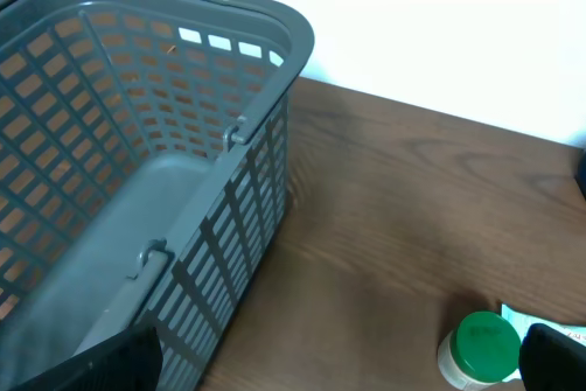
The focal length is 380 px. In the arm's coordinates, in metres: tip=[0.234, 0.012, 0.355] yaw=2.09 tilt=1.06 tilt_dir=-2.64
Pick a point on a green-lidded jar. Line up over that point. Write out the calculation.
Green-lidded jar: at (479, 349)
Where the gripper would land: below the picture
Error right in the picture ≈ 0.153 m
Error up in the picture ≈ 0.073 m
Picture right, in the arm's axes = (cos(yaw), sin(yaw)) = (cos(2.09), sin(2.09)) = (-0.496, 0.868)
Picture up, in the arm's axes = (-sin(yaw), cos(yaw)) = (-0.868, -0.496)
Move = error right · picture right + error up · picture up = 0.153 · (-0.496, 0.868) + 0.073 · (-0.868, -0.496) = (-0.139, 0.097) m
Goal = tip + move = (0.234, 0.012) + (-0.139, 0.097) = (0.095, 0.109) m
Length of the move = √((-0.139)² + 0.097²) = 0.169 m
Lined up before the move (within 0.02 m)? 0.169 ≥ 0.02, so no
